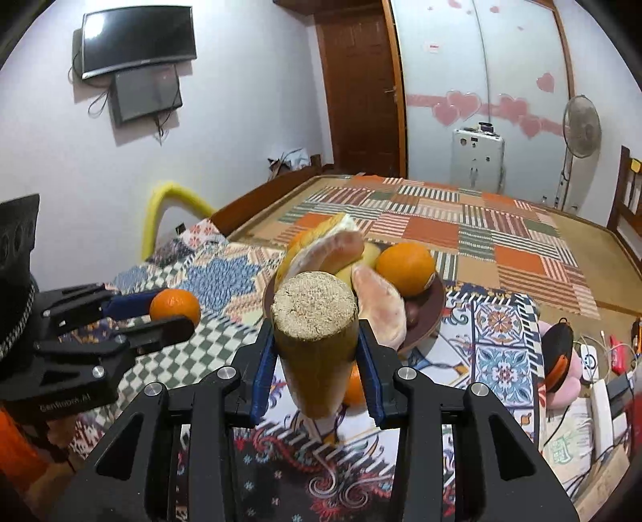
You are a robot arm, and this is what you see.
Query: How far does the camera sit from the point at x=512, y=355?
Result: 17.3 centimeters.
Query: Determine the distance from the point at x=234, y=298 to the point at x=172, y=351.
Result: 10.8 centimeters.
Query: Which of the point at x=490, y=108 and the point at x=234, y=298 is at the greater distance from the camera?
Result: The point at x=490, y=108.
Query: how far apart the point at x=490, y=108 and the point at x=512, y=355
Result: 200.9 centimeters.
